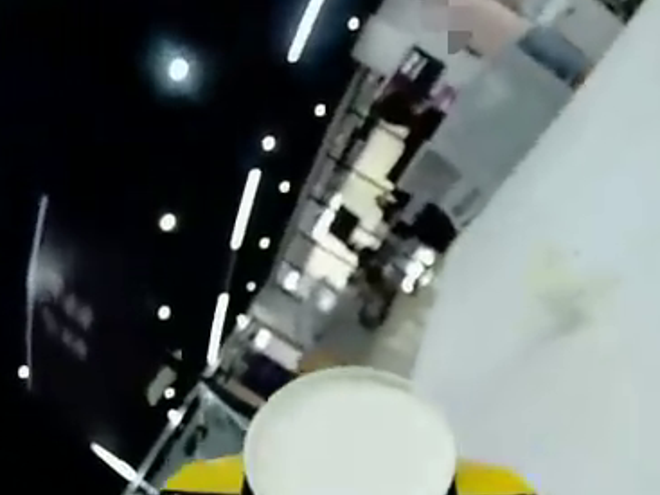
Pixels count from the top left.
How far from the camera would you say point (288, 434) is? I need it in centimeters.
About 9.3 cm.
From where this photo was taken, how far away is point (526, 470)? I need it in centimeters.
Roughly 31.3 cm from the viewpoint.
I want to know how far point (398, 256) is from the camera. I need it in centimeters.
It's roughly 525.0 cm from the lens.
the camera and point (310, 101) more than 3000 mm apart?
yes
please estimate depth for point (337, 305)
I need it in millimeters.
Approximately 5392 mm.
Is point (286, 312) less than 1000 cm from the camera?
yes
